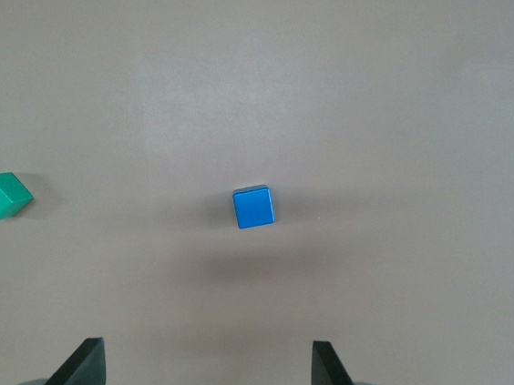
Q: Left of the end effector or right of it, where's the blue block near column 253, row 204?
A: right
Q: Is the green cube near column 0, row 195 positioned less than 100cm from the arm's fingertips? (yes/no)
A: Yes
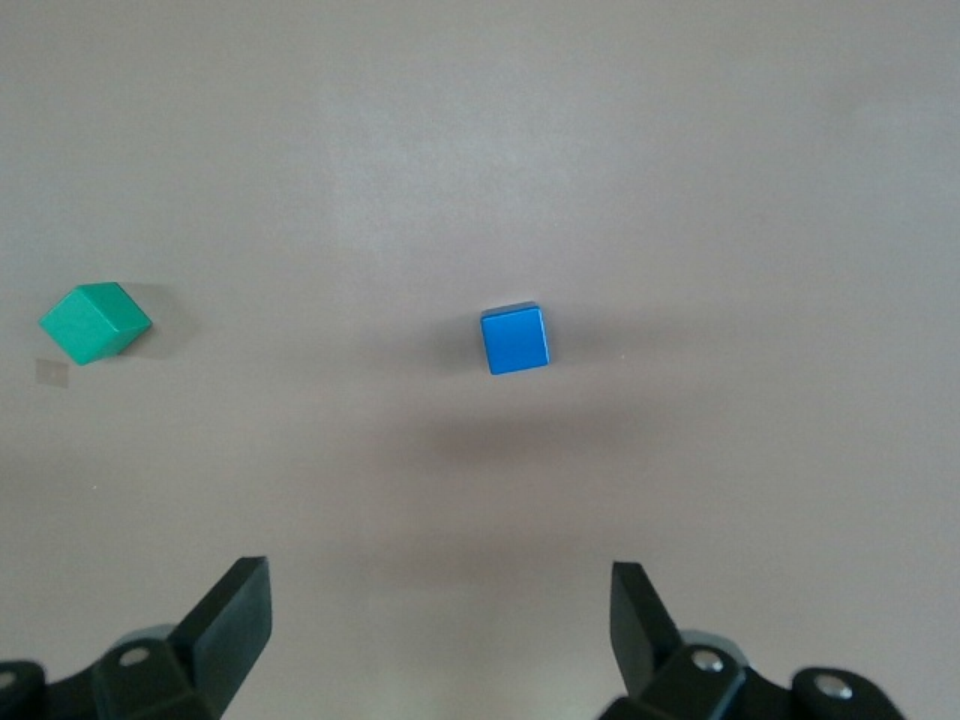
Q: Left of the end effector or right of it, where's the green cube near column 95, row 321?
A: left
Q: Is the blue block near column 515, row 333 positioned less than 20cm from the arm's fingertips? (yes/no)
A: No
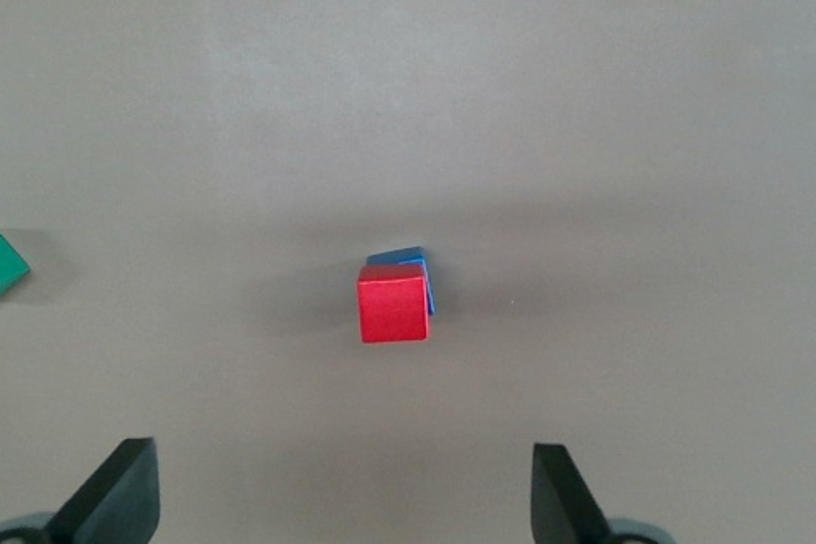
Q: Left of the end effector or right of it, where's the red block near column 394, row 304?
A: right
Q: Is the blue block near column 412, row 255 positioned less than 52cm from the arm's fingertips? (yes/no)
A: Yes
